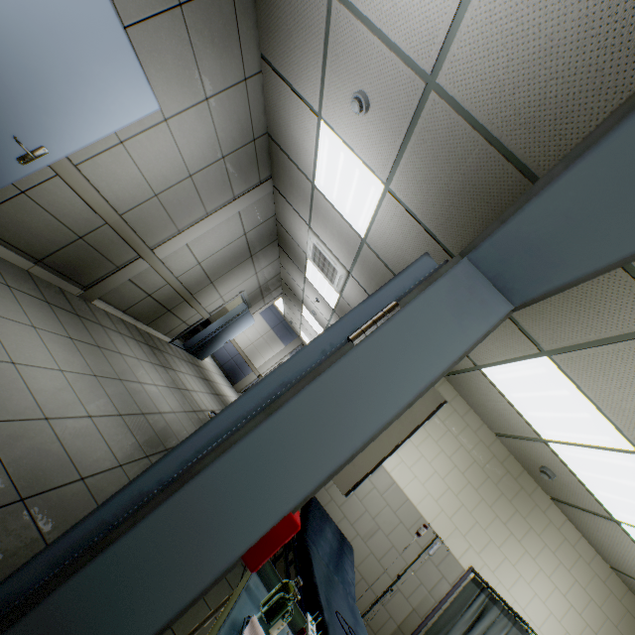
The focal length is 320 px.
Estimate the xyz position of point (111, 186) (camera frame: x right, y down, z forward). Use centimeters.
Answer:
(-221, -141, 340)

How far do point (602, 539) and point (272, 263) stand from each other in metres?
7.25

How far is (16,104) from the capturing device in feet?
7.31

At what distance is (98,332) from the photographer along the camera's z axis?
413cm

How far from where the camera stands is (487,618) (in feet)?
10.4

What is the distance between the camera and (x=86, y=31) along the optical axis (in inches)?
85.8

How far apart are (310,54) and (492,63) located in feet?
5.58

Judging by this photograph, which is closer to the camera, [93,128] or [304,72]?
[93,128]

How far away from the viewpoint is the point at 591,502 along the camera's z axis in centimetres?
342

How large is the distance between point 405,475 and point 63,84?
509cm

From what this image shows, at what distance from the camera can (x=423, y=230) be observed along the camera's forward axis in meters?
2.94

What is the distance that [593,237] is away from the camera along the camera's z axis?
0.63 metres

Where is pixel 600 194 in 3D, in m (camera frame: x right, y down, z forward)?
(0.52, -0.22, 0.58)

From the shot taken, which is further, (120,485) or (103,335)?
(103,335)

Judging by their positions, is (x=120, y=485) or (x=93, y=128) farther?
(x=93, y=128)

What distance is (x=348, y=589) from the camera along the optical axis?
278 centimetres

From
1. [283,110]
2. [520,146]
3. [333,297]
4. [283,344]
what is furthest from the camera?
[283,344]

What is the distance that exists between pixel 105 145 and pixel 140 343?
11.0ft

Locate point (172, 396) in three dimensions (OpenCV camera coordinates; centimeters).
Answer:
(-231, 125, 505)

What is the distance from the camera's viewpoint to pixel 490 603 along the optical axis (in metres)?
3.26

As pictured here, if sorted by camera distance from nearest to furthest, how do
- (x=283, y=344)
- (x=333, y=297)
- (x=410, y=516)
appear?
(x=410, y=516)
(x=333, y=297)
(x=283, y=344)

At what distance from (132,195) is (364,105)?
2780mm

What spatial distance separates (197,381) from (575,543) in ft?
23.5
